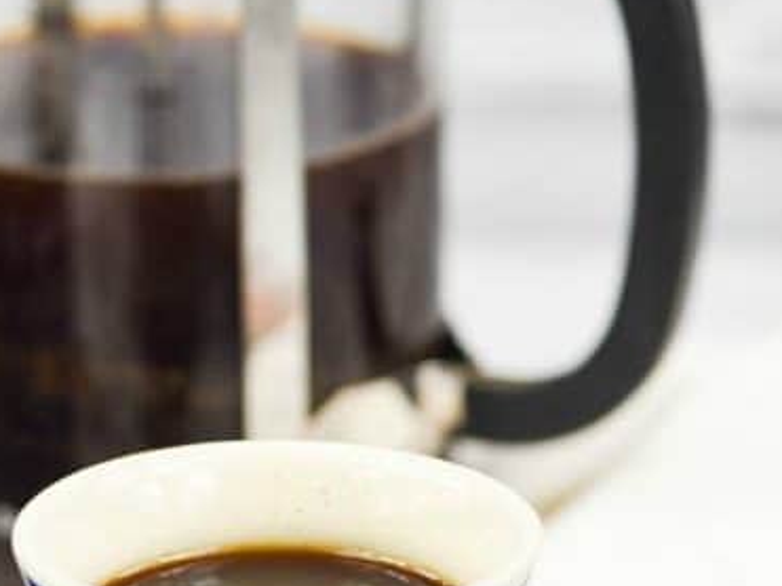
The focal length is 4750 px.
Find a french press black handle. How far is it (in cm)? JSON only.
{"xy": [656, 135], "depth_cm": 99.2}
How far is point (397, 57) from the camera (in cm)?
103.8
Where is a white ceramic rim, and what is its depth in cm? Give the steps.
Pixel: (321, 466)
Endpoints: (13, 538), (540, 530)
Span in pixels = sqrt((540 - 13)**2 + (538 - 530)**2) = 527 px
Actual span ~ 8.6 cm
Distance = focal length * actual span / span in pixels = 4750 * 8.6 / 527 = 77.5 cm
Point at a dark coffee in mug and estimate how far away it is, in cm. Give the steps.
Pixel: (279, 580)
Endpoints: (106, 584), (447, 584)
Span in pixels = 447 - 106 = 341 px
Actual span ~ 5.6 cm
Distance = focal length * actual span / span in pixels = 4750 * 5.6 / 341 = 78.0 cm
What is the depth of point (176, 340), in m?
0.980
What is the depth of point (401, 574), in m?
0.783
